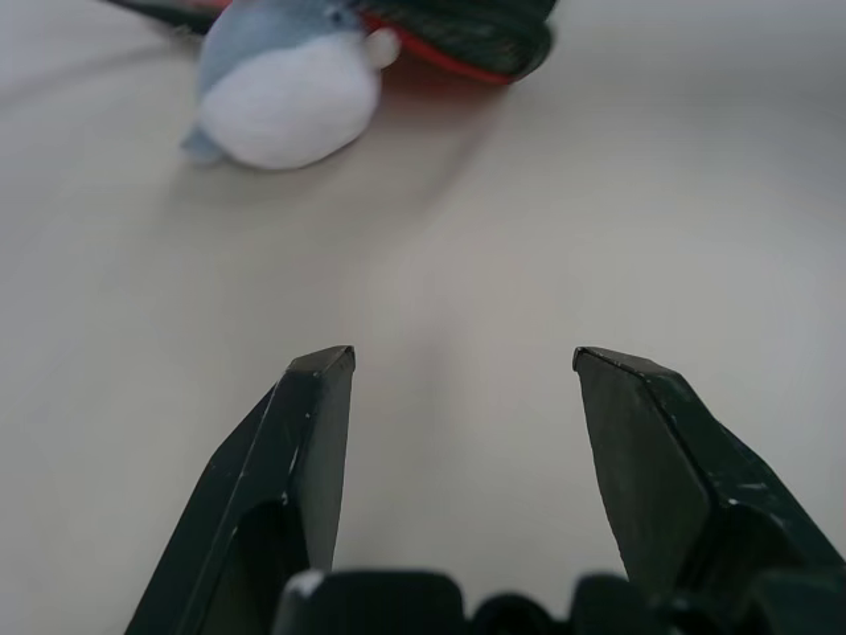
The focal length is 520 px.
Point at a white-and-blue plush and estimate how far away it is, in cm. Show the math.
Location: (288, 73)
Edges: (200, 76), (378, 90)
Size in pixels = √((378 − 200)² + (90 − 76)²) = 179 px
Physical size ≈ 7.0 cm
Depth = focal length × physical size / size in pixels = 520 × 7.0 / 179 = 20.3 cm
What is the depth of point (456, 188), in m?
0.22
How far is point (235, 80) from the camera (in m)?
0.20
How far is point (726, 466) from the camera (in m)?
0.06
